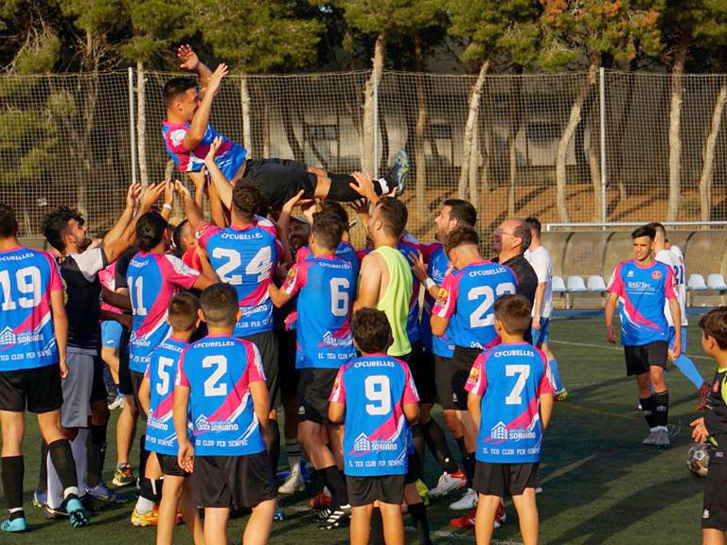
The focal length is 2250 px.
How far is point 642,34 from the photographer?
63.2 metres

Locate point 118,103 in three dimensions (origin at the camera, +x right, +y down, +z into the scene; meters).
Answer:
(-6.09, -4.20, 55.96)

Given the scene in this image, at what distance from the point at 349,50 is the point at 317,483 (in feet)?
173

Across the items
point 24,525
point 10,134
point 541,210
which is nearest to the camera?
point 24,525

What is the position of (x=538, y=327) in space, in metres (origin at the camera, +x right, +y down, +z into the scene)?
(2.04, 0.65, 26.39)

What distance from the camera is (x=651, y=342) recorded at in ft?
71.9

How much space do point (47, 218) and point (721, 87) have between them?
167ft

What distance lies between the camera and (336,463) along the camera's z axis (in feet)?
53.2

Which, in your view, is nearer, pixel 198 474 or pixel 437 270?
pixel 198 474

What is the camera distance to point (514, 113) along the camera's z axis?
6700cm

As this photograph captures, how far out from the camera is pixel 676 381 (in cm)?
3005

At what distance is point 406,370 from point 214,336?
50.3 inches

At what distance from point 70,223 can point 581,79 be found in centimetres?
4944

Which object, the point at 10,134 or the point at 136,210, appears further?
the point at 10,134

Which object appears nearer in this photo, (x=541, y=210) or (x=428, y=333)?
(x=428, y=333)

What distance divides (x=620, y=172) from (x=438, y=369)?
51.6 metres

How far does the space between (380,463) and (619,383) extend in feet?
56.4

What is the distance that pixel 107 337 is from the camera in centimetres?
2487

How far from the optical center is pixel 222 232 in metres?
15.3

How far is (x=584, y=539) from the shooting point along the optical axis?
1463cm

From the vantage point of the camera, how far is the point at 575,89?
65.3 m

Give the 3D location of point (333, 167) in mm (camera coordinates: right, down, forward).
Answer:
(-847, -2971, 63963)

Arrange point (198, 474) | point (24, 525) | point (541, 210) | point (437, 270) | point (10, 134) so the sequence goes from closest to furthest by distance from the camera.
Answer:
point (198, 474)
point (24, 525)
point (437, 270)
point (10, 134)
point (541, 210)
